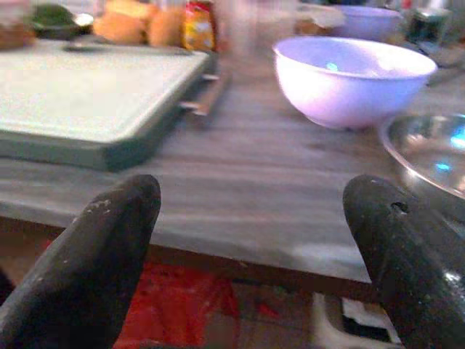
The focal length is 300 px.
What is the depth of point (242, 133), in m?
0.273
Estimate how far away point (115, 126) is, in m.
0.236
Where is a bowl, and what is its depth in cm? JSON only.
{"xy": [346, 83], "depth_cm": 22.4}
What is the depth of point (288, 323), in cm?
84.3
